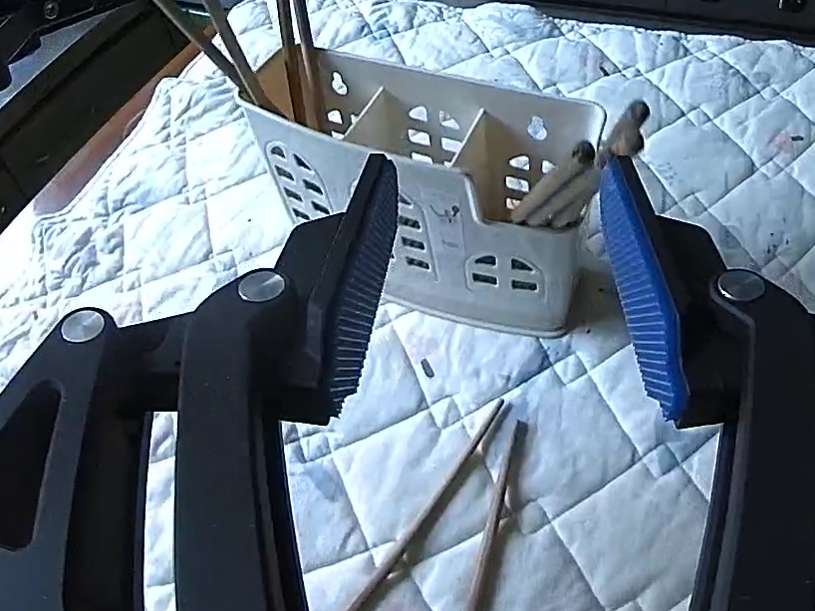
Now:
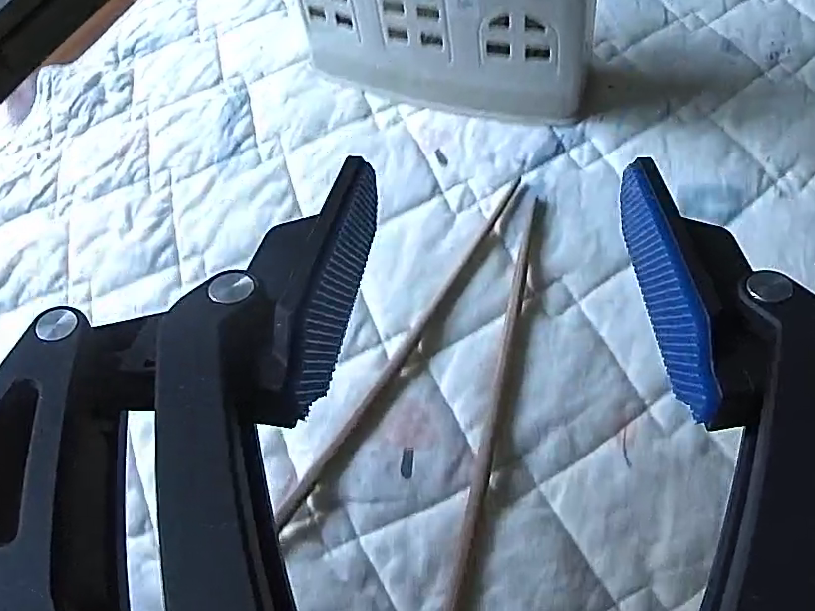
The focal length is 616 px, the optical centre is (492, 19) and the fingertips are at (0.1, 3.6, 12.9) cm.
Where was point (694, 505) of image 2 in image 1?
out of view
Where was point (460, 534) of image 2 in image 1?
out of view
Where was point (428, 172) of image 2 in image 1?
[415, 383]
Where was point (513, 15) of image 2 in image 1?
[499, 257]
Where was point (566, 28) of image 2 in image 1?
[554, 269]
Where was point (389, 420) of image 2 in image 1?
out of view
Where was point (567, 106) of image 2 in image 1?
[554, 320]
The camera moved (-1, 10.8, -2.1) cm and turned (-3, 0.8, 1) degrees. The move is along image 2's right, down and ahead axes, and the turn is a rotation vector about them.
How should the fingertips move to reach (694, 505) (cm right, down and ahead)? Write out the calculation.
Match in image 1: out of view, so can't triangulate
Depth by eye ≈ 17.8 cm
Right of the camera ≈ 8.1 cm
Down from the camera ≈ 19.4 cm
From the fingertips = (right, down, depth) − fingertips = (8.1, 19.4, 17.8) − (0.1, 3.6, 12.9) = (8.0, 15.8, 4.9) cm
Between the fingers? no
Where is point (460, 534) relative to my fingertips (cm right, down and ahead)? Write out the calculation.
Match in image 1: out of view, so can't triangulate
Depth by eye ≈ 17.7 cm
Right of the camera ≈ -1.3 cm
Down from the camera ≈ 20.1 cm
From the fingertips = (right, down, depth) − fingertips = (-1.3, 20.1, 17.7) − (0.1, 3.6, 12.9) = (-1.4, 16.5, 4.8) cm
Between the fingers? no
